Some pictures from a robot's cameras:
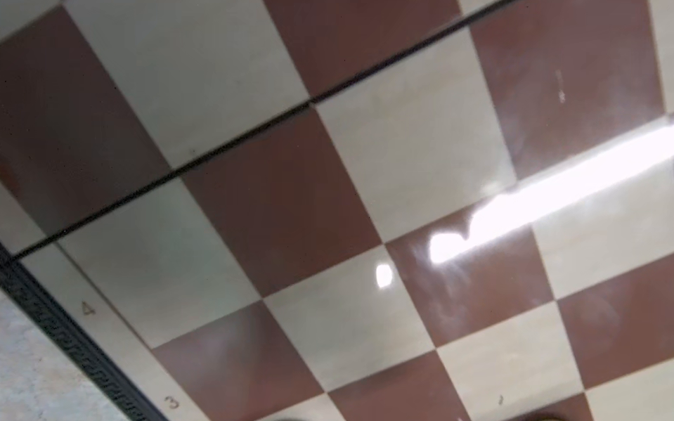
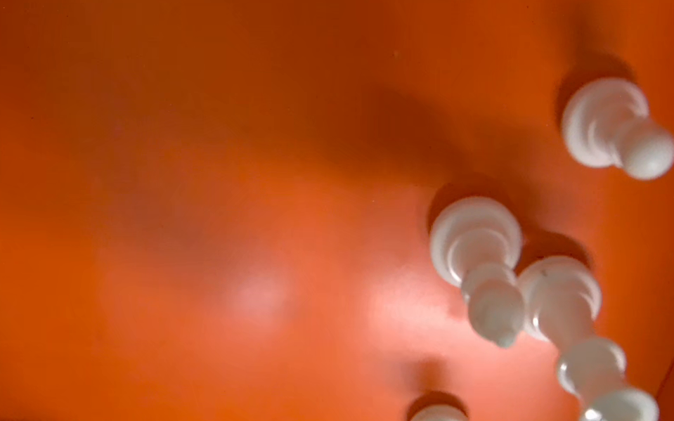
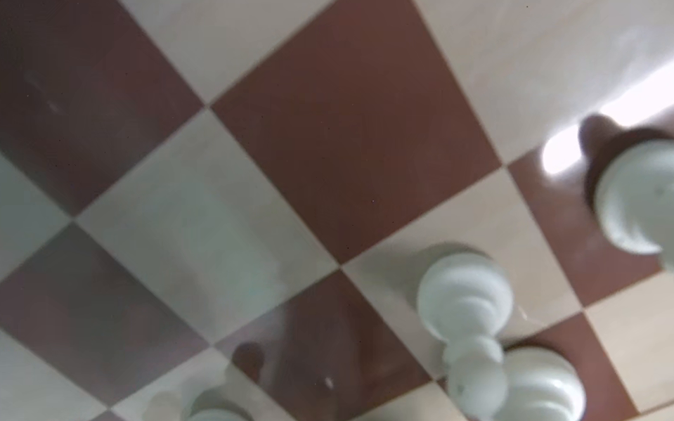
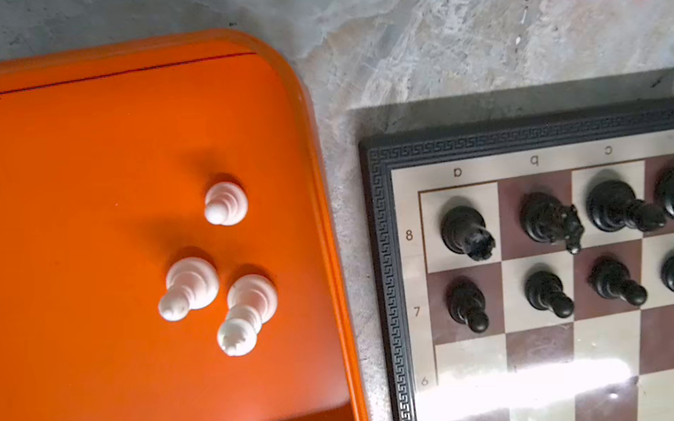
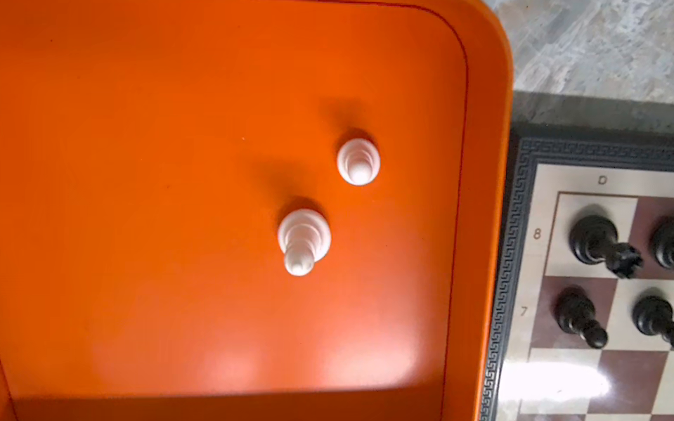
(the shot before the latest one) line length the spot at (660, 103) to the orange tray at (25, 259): 25.7 cm
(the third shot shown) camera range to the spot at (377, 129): 6.9 cm
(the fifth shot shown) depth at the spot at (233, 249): 19.0 cm
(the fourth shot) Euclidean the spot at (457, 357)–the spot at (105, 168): 15.6 cm
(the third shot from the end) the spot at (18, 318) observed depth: 9.5 cm
